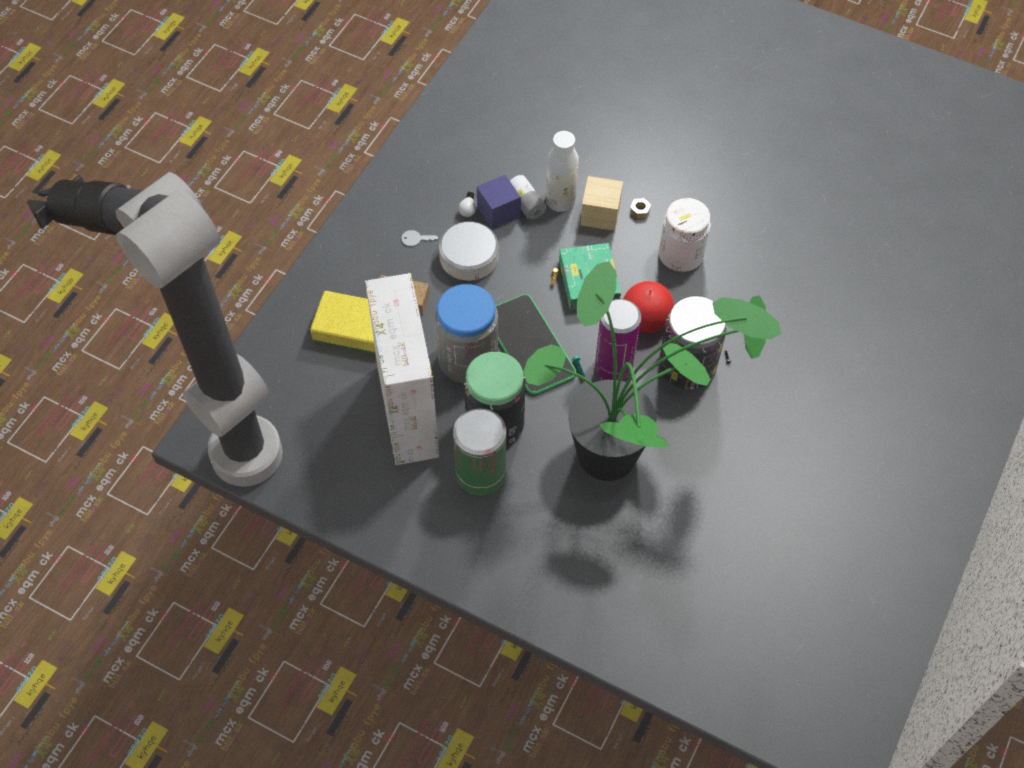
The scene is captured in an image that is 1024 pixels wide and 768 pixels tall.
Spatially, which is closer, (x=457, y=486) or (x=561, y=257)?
(x=457, y=486)

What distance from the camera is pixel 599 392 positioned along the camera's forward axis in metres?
1.70

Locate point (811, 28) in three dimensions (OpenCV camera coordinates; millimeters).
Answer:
(486, -577, 2240)

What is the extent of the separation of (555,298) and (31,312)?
1.33 metres

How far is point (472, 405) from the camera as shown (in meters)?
1.76

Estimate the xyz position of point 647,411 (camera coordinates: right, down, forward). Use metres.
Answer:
(0.173, 0.035, 1.756)

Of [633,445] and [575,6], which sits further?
[575,6]

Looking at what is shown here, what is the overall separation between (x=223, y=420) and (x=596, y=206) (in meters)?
0.65

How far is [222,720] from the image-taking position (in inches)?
93.37

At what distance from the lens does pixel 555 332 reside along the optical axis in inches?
76.25

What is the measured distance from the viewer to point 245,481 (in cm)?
179.4

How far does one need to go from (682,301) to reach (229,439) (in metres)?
0.61

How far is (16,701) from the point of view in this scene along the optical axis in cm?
238.6

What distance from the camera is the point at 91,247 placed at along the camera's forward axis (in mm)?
2881

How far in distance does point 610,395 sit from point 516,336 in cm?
21.2

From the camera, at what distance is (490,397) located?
1735 mm

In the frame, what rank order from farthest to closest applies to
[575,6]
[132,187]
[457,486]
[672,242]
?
[132,187] > [575,6] > [672,242] > [457,486]

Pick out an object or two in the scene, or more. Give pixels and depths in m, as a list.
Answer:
- can (624, 339): 1.796 m
- key (415, 238): 2.015 m
